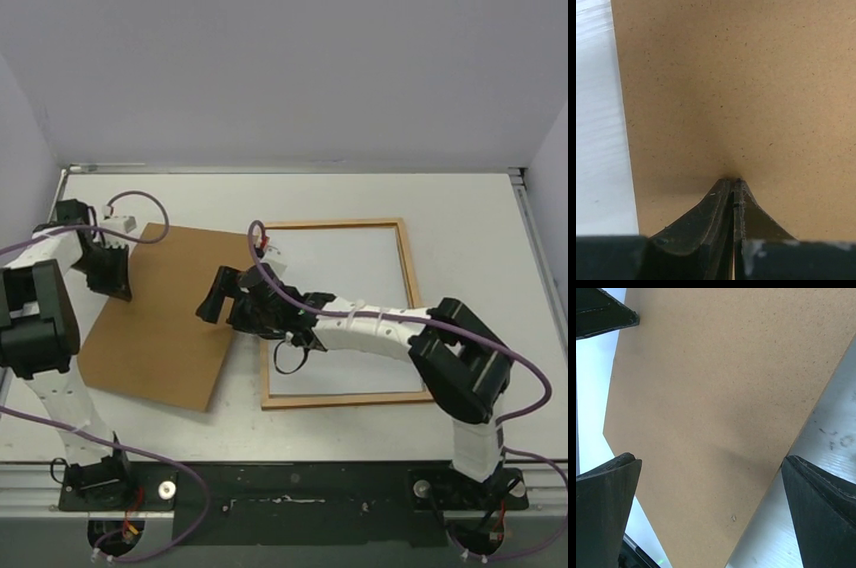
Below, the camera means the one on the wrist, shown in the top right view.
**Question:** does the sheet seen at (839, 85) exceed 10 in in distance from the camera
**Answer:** No.

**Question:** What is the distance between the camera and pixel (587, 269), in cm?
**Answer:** 3 cm.

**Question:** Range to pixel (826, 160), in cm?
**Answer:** 14 cm.

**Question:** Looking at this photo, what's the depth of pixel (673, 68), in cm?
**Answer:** 12 cm.

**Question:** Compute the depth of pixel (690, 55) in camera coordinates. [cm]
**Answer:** 12 cm.

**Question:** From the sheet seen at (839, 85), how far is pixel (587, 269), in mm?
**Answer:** 120 mm.

